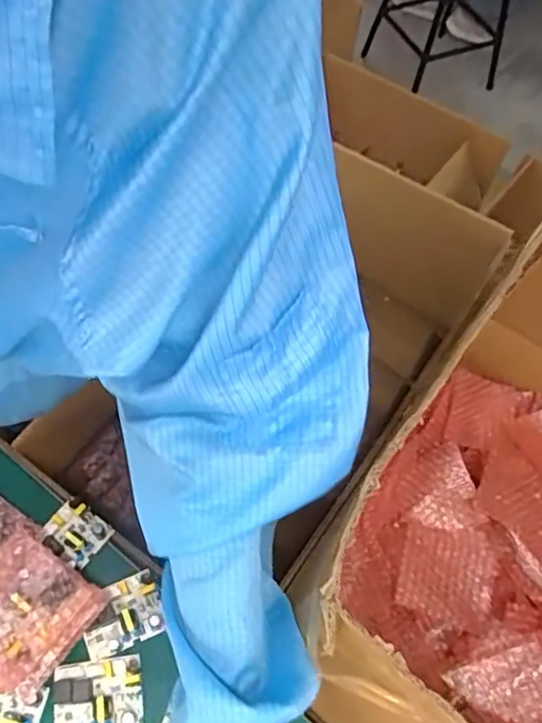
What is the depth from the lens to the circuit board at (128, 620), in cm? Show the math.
Opposite edges: (83, 638), (161, 603)
Physical size parallel to the image plane: about 8.4 cm
Size in the image = sqrt((161 - 83)^2 + (638 - 603)^2) = 85 px
Focal length: about 590 px
Depth = focal length * physical size / size in the image = 590 * 8.4 / 85 = 58.3 cm
